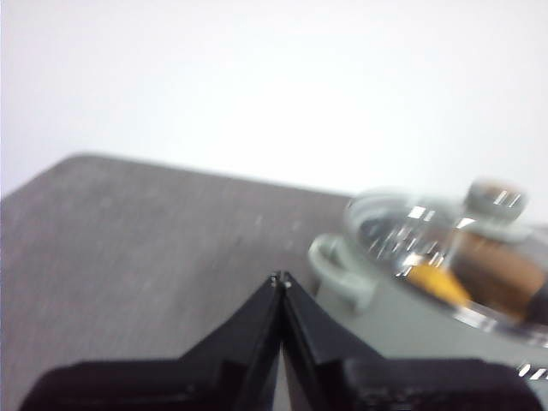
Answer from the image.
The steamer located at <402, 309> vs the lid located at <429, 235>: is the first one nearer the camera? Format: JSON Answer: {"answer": true}
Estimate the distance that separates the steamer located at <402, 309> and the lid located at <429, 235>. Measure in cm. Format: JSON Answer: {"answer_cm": 18.9}
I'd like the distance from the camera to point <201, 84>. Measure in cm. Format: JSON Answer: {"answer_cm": 74.8}
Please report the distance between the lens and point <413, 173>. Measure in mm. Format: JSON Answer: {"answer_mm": 848}
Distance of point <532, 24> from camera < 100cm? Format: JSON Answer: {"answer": true}
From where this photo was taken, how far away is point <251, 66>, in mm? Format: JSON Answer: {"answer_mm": 740}
